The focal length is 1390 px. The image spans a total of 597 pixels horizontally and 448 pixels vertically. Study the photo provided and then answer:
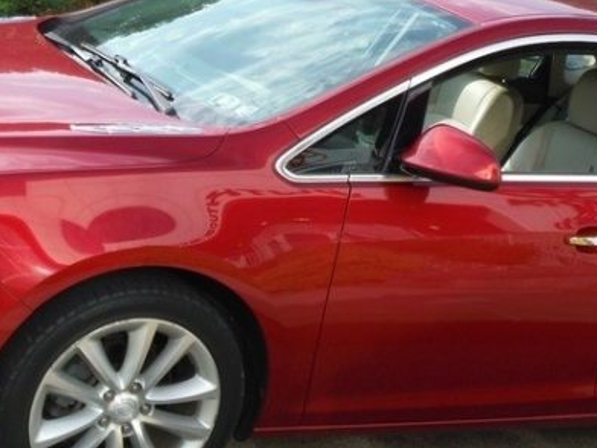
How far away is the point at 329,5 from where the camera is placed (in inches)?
192

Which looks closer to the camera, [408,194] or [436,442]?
[408,194]

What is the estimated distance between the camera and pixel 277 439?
4.77 metres

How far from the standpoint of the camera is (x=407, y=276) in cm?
423

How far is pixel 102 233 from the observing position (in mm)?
3710

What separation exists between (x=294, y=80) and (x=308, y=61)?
0.13m

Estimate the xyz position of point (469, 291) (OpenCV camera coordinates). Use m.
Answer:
(0.54, 0.21, 4.36)

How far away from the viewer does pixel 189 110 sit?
429cm

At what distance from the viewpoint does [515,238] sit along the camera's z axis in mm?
4402

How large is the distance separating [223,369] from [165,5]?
1.77 m

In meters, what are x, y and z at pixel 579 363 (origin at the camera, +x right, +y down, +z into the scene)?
(0.96, 0.47, 4.73)

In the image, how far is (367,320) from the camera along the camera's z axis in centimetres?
422

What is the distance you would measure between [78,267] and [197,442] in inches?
27.9

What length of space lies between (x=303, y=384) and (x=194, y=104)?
931 millimetres

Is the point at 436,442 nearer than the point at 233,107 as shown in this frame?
No

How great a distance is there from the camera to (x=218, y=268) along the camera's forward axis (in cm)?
390

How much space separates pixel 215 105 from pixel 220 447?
1045 millimetres

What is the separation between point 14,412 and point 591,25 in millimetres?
2385

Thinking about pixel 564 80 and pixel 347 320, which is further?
pixel 564 80

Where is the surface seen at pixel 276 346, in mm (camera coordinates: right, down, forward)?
(-65, 360, 4094)

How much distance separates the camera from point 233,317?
4.08 metres
